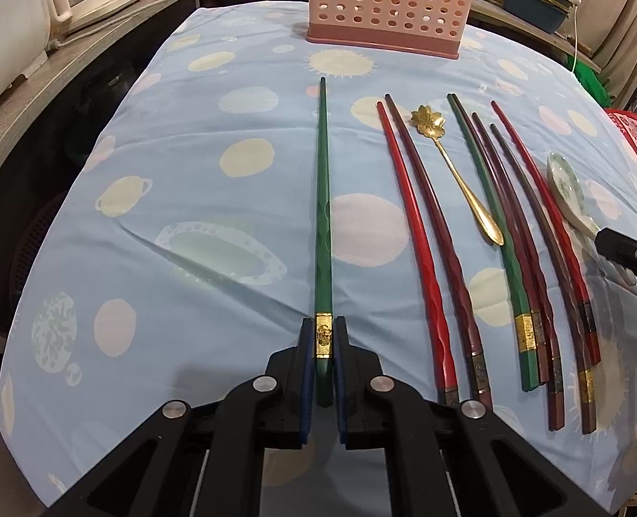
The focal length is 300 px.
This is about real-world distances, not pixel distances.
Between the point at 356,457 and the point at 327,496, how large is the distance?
0.85 inches

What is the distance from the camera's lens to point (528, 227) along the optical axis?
14.9cm

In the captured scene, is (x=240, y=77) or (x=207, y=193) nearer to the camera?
(x=207, y=193)

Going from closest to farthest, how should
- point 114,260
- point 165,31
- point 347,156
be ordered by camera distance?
point 114,260 → point 347,156 → point 165,31

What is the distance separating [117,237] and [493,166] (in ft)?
0.83

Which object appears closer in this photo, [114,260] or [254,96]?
[114,260]

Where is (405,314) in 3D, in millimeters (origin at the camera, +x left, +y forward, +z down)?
(-40, 130, 26)

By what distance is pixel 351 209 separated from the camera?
157 mm

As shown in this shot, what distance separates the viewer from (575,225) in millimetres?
154

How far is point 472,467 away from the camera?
44mm

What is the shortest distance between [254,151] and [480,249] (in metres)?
0.15

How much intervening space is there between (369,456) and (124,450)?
0.309ft

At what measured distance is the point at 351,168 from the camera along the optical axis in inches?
6.76

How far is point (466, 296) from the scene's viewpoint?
131 millimetres

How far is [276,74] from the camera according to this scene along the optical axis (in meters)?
0.23

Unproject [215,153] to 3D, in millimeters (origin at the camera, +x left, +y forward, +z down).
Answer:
(68, 178, -69)

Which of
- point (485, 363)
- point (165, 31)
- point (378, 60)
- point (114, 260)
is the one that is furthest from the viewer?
point (165, 31)

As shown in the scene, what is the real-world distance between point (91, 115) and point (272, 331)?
0.57 meters

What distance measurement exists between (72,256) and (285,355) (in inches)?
6.23

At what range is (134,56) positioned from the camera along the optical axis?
402 millimetres

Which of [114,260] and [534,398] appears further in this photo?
[114,260]

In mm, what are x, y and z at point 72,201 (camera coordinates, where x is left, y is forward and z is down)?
(186, 164, -41)

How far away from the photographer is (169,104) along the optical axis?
211mm
